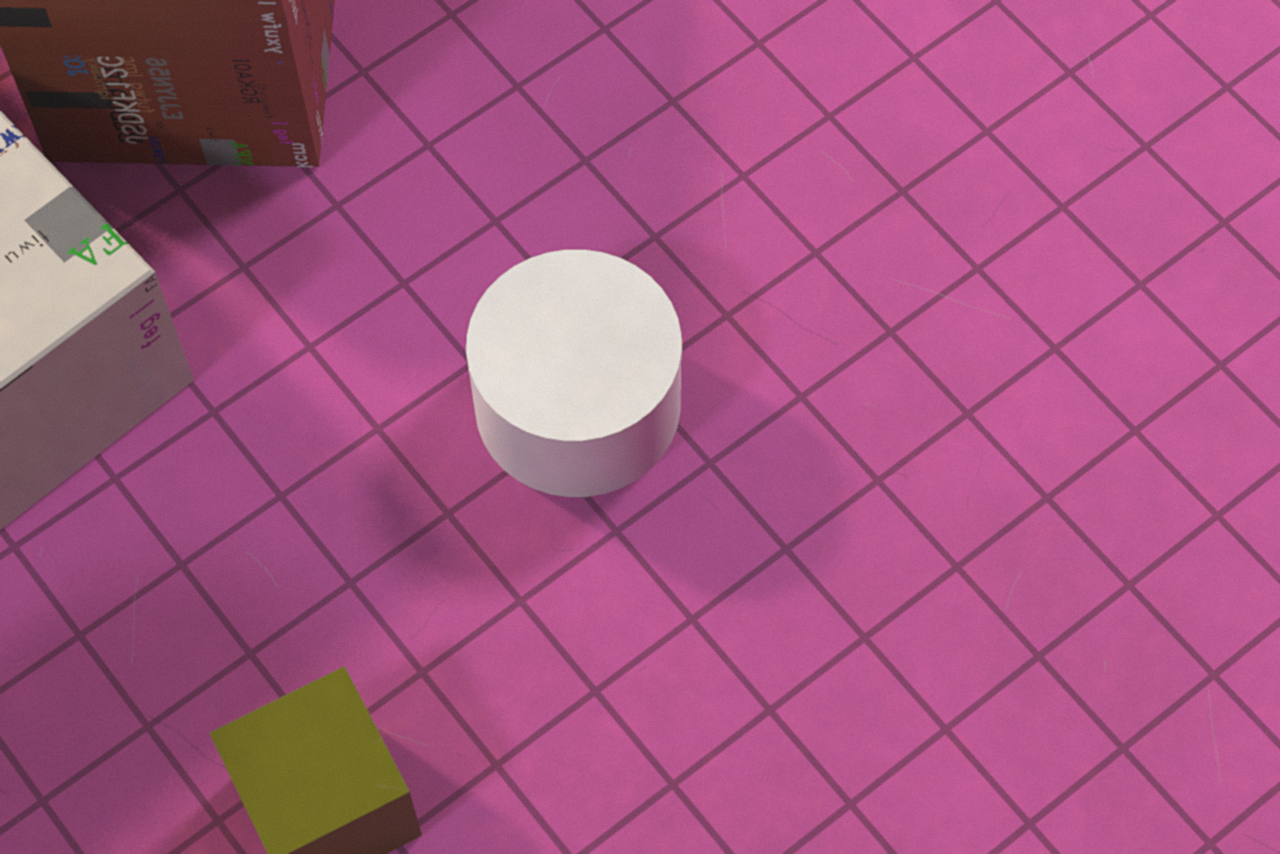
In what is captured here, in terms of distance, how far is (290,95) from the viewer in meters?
0.582

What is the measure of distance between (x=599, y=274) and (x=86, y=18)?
12.3cm

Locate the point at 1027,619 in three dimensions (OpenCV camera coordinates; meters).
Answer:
(0.084, 0.042, 0.560)

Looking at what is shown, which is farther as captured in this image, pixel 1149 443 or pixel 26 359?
pixel 1149 443

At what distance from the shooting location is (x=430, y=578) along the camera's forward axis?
56.5 centimetres

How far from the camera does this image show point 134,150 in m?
0.605

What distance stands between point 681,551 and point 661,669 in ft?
0.091

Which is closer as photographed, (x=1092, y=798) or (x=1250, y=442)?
(x=1092, y=798)

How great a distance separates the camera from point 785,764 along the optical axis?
54.6 centimetres

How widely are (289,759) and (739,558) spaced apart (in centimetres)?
11.1

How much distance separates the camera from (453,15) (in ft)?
2.065

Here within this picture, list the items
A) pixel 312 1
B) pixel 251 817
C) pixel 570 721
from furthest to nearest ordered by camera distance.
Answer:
pixel 312 1
pixel 570 721
pixel 251 817

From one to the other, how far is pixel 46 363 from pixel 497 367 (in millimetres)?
94

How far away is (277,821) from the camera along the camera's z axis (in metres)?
0.511

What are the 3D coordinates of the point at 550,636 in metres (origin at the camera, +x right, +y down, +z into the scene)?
(-0.019, 0.045, 0.559)

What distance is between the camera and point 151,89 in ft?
1.908

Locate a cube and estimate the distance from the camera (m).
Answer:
(318, 773), 0.515 m

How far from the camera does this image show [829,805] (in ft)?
1.780
